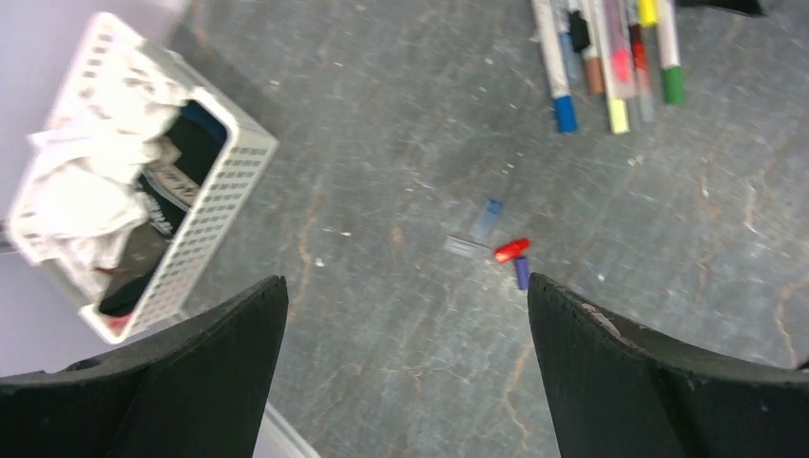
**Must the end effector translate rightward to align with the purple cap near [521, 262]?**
yes

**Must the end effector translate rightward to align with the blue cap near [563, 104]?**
yes

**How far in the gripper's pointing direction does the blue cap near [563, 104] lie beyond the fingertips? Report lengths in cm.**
23 cm

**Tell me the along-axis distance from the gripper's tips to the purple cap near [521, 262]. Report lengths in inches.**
6 in

